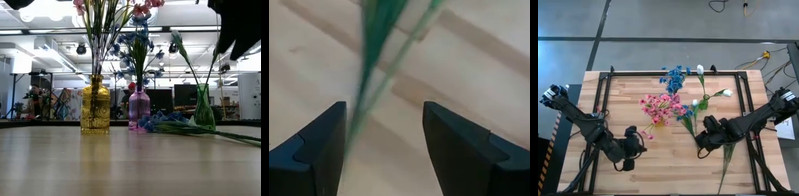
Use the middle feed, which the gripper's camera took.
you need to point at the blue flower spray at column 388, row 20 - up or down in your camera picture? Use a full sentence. In this camera frame, the fingers aim at the blue flower spray at column 388, row 20 once they move up.
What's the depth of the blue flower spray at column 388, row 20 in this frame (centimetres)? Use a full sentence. Seen from the camera, the blue flower spray at column 388, row 20 lies at a depth of 24.4 cm.
